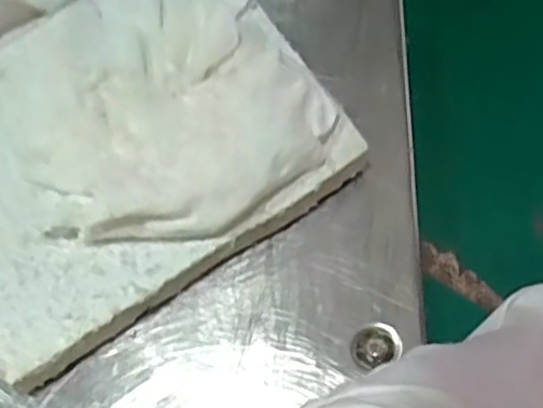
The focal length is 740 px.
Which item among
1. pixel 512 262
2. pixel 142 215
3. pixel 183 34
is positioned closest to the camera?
pixel 142 215

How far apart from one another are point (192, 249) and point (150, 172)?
0.032 meters

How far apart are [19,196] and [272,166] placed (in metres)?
0.097

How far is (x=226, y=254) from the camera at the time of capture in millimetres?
290

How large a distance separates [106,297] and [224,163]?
0.065m

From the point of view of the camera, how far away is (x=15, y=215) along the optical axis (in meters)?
0.298

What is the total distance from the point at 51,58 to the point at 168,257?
3.77 inches

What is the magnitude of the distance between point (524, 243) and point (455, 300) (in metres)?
0.134

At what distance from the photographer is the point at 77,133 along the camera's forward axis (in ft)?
0.990

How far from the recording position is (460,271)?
1121 millimetres

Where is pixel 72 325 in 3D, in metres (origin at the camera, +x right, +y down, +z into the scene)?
(-0.070, 0.044, 0.275)

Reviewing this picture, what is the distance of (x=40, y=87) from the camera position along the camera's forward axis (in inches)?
12.36

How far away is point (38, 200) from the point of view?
0.299 metres

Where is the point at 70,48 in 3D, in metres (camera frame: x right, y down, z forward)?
(-0.078, -0.061, 0.320)

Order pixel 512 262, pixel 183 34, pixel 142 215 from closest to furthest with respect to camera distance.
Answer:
pixel 142 215 < pixel 183 34 < pixel 512 262

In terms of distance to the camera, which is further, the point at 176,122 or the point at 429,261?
the point at 429,261

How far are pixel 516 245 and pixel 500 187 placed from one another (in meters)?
0.110

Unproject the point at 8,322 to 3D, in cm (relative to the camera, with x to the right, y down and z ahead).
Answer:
(-9.3, 4.3, 27.9)

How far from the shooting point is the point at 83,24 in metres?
0.328

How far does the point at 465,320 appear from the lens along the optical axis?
1.054m

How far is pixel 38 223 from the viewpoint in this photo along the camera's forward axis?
0.296m

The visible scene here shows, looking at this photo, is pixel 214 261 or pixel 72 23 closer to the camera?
pixel 214 261

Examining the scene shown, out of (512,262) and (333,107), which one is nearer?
(333,107)
